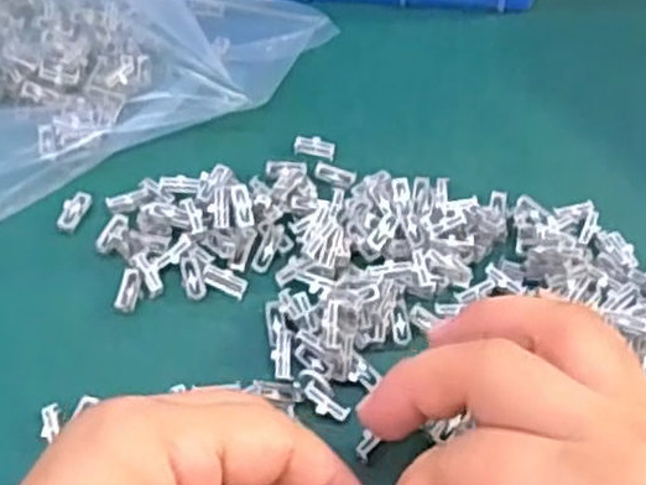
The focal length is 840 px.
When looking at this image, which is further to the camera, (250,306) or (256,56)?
(256,56)

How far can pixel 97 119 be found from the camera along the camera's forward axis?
35.2 centimetres

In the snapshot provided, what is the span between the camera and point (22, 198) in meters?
0.333

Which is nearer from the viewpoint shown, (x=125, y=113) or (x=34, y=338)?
(x=34, y=338)

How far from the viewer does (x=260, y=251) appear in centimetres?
31.5

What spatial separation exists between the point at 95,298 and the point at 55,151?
70 mm

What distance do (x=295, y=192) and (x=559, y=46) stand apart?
0.156 meters

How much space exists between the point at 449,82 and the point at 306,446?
0.684ft

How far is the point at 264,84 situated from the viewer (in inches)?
13.99

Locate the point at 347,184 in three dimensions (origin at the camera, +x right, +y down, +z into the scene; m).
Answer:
(0.010, -0.024, 0.336)

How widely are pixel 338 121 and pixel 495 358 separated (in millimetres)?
165

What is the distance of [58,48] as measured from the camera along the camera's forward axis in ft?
1.177

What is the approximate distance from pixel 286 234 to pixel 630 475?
0.164 metres

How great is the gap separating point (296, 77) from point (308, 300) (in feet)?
0.365

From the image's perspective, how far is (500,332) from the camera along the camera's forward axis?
23.6 cm

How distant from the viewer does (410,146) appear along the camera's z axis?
35.4cm

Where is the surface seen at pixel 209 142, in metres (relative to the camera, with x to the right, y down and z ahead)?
(-0.047, -0.042, 0.347)

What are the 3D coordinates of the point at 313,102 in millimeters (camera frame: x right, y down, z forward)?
(-4, -61, 360)

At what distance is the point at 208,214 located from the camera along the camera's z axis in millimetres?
320

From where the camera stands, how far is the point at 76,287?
0.315 meters
